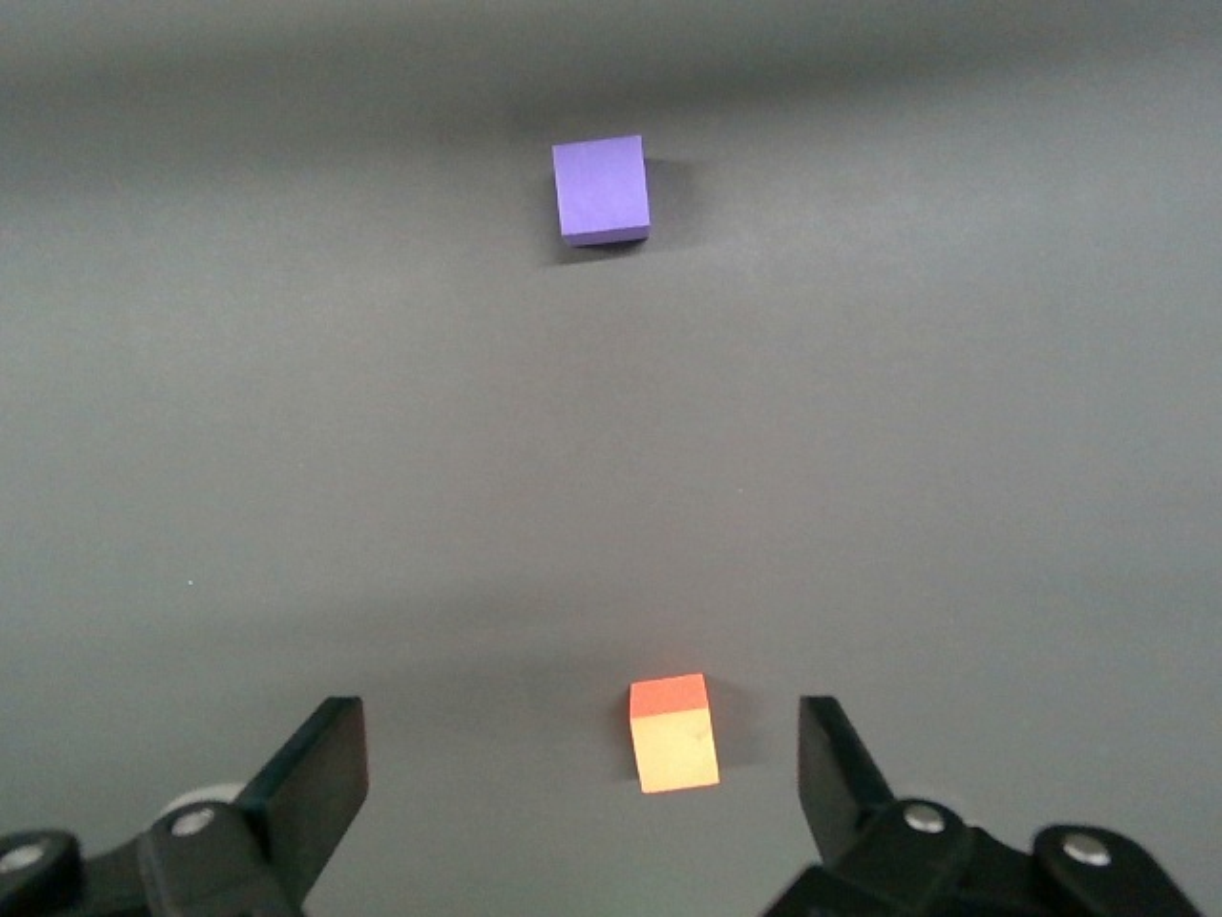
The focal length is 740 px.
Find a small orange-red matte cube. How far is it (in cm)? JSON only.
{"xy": [674, 732], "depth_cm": 55.2}
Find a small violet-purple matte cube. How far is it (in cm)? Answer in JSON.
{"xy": [600, 190], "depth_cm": 50.3}
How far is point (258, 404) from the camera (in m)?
0.587
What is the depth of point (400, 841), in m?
0.640
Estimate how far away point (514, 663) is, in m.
0.612
